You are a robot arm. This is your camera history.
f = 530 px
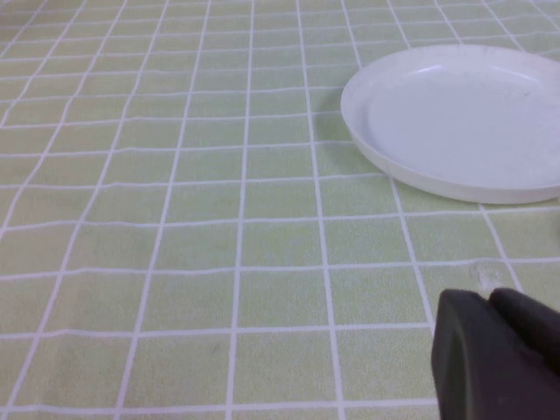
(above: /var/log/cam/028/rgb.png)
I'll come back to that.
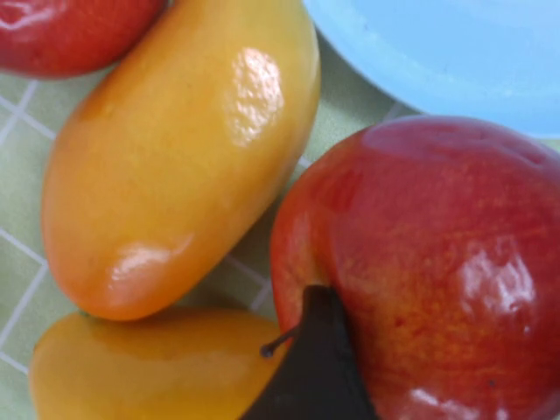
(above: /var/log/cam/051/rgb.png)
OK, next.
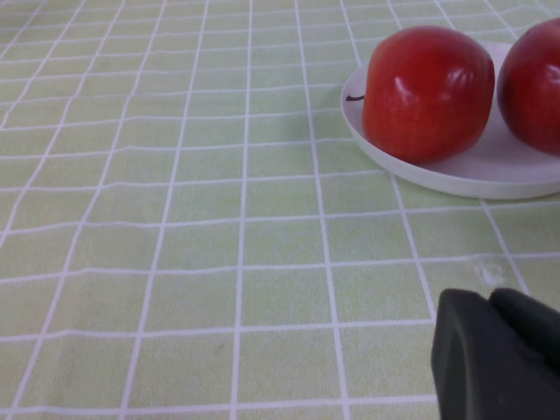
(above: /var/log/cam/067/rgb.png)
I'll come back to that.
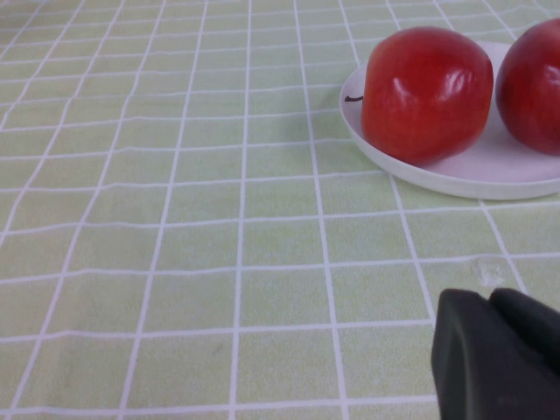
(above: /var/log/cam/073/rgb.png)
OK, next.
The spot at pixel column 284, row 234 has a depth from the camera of 310 mm.
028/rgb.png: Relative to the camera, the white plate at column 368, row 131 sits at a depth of 376 mm.
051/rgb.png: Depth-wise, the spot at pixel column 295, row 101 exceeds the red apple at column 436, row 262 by 54 mm.
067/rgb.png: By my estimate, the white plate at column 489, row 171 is 338 mm from the camera.
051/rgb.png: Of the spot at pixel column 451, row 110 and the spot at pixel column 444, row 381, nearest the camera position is the spot at pixel column 444, row 381.
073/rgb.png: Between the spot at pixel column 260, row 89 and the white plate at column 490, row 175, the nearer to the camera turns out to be the white plate at column 490, row 175.
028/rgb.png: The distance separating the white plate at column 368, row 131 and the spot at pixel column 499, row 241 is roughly 124 mm.
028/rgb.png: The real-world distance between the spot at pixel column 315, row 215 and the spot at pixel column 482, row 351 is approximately 238 mm.
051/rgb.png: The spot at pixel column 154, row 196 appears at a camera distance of 154 mm.
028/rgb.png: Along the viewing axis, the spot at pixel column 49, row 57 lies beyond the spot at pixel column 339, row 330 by 246 mm.
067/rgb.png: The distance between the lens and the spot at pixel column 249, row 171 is 356 mm.
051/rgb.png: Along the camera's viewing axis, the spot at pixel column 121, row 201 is 156 mm out.
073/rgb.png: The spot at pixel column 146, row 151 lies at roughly 382 mm from the camera.
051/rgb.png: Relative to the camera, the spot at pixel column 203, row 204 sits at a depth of 156 mm.
